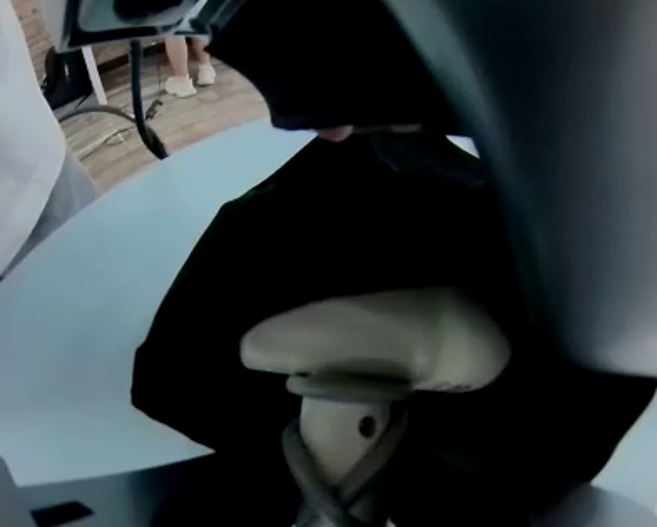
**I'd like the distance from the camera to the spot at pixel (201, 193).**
Approximately 17.3 cm

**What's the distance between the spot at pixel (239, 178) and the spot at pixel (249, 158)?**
Approximately 2.4 cm

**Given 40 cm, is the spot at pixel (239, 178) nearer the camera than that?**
Yep

